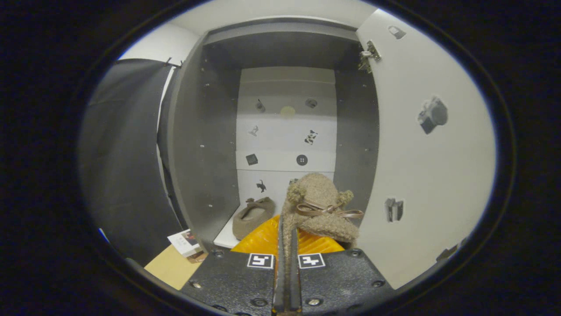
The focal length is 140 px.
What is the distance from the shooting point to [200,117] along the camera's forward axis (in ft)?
0.825

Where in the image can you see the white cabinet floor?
(225, 237)

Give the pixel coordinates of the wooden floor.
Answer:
(171, 265)

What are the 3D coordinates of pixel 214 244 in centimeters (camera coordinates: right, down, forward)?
(-18.7, 24.4, 28.9)

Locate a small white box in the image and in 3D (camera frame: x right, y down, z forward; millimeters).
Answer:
[186,242], at (-440, 407, 431)

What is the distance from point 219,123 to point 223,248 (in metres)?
0.408

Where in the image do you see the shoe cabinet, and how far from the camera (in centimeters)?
[206,145], 29.2 centimeters

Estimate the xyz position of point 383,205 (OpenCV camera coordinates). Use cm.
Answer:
(14.7, 7.1, 16.8)

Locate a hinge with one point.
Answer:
(368, 55)

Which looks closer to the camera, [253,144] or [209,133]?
[209,133]

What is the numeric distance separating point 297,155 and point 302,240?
408 millimetres

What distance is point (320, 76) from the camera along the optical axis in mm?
436

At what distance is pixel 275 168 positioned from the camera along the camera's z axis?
50.0 cm

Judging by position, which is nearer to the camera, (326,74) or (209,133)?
(209,133)

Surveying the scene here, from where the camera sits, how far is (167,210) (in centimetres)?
71.4

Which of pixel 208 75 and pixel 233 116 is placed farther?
pixel 233 116

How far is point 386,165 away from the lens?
0.569 feet

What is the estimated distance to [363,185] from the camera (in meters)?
0.253

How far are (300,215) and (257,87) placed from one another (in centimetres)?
50.9

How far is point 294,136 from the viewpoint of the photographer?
0.481m

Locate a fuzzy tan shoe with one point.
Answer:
(322, 206)

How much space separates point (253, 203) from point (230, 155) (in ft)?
0.621

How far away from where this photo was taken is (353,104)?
29.5 centimetres
